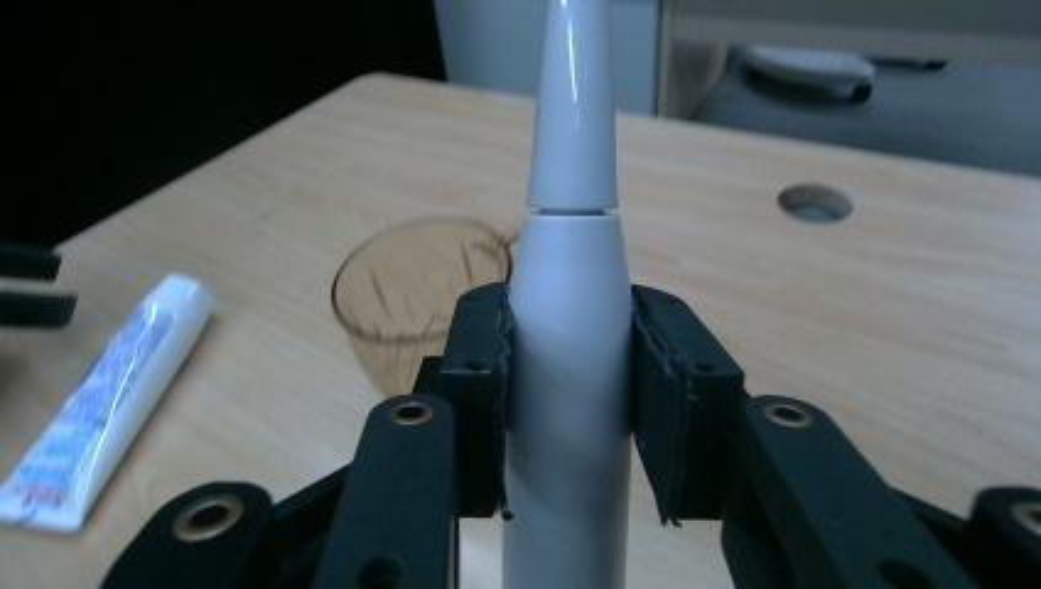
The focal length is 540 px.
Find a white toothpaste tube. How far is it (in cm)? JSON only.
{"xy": [96, 398], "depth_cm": 29.1}
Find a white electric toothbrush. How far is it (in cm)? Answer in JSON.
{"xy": [568, 332], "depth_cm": 8.8}
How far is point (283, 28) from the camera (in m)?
1.318
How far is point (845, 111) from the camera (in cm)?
154.1
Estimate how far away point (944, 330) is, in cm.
29.0
